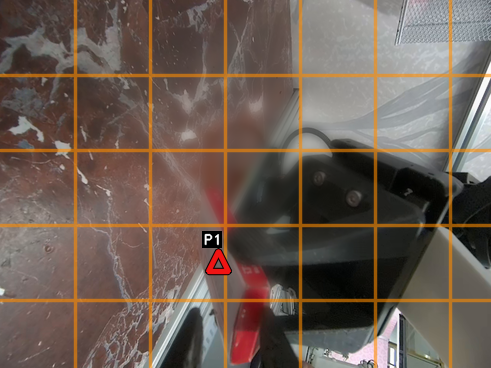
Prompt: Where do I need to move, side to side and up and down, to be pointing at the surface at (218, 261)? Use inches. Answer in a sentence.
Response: Shift it 0.2 inches to the left and 0.3 inches up.

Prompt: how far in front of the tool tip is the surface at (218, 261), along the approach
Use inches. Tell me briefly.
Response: 0.9 inches along the approach axis.

